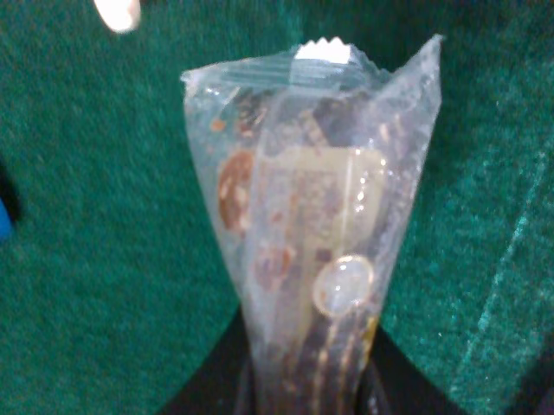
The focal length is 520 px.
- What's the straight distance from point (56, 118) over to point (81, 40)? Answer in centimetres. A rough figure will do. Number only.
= 4
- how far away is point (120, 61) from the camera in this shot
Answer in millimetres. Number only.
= 215
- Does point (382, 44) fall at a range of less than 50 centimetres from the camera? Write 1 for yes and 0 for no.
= 1
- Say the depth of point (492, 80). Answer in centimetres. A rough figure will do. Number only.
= 22
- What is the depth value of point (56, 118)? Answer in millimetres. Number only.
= 225
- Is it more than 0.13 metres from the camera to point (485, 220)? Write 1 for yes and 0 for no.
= 1
